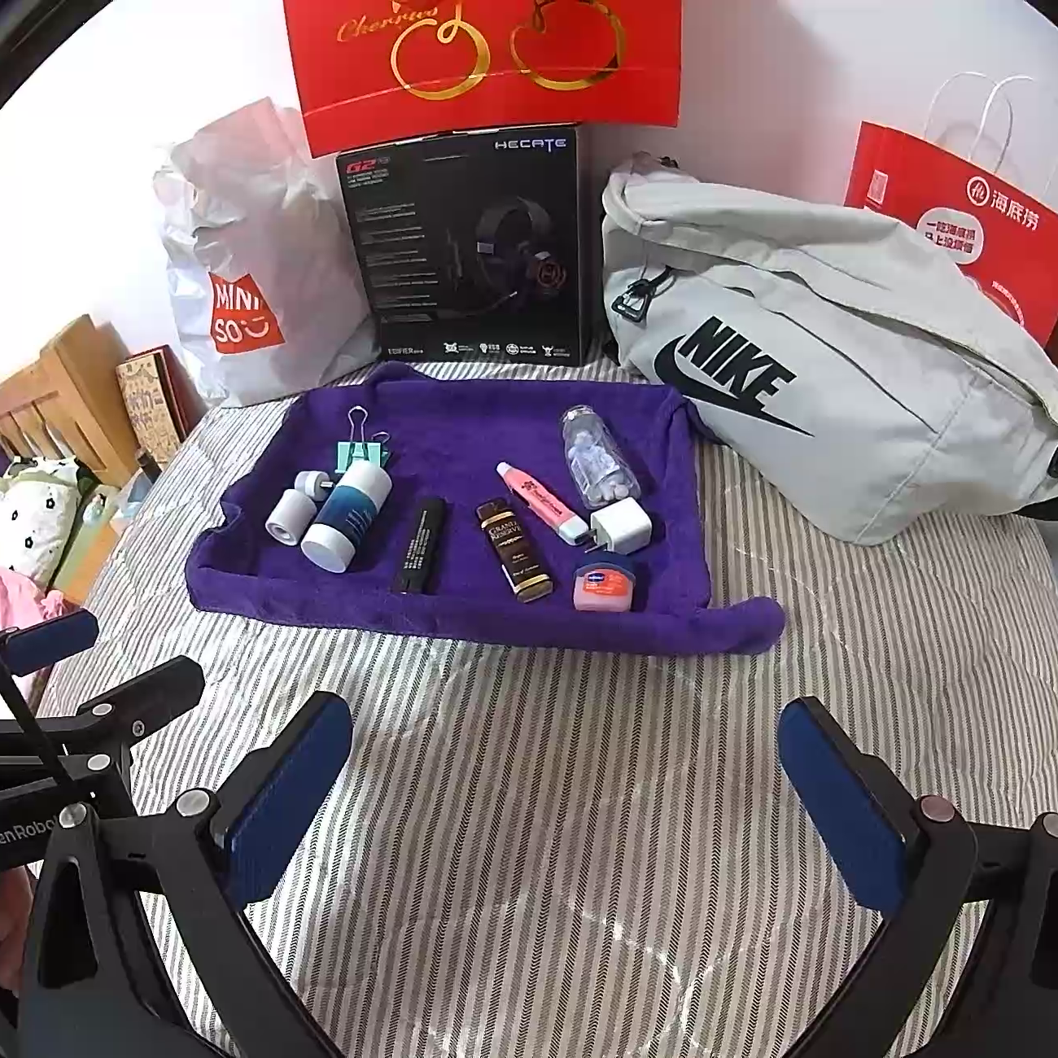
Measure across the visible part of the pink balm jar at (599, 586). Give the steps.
True size ≈ 3.4 cm
Endpoints: (574, 585), (634, 588)
Size in pixels = √((634 - 574)² + (588 - 585)²) = 60 px
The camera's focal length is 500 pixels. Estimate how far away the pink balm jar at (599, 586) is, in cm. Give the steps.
Depth = focal length · true size / size in pixels = 500 · 3.4 / 60 = 28.3 cm
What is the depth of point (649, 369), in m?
0.39
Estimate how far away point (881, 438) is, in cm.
24.7
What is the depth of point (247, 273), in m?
0.30
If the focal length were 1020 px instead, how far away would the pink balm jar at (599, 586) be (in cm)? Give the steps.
Depth = focal length · true size / size in pixels = 1020 · 3.4 / 60 = 57.8 cm
